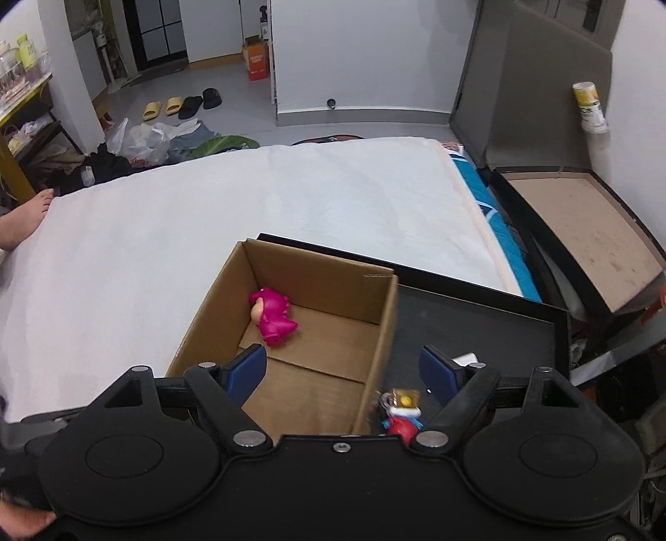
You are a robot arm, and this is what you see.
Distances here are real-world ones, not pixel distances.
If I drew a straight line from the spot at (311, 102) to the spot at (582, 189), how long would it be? 127 cm
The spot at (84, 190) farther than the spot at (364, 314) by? 17 cm
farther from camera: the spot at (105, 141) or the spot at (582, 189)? the spot at (105, 141)
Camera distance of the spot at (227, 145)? 131 cm
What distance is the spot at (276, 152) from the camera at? 54 cm
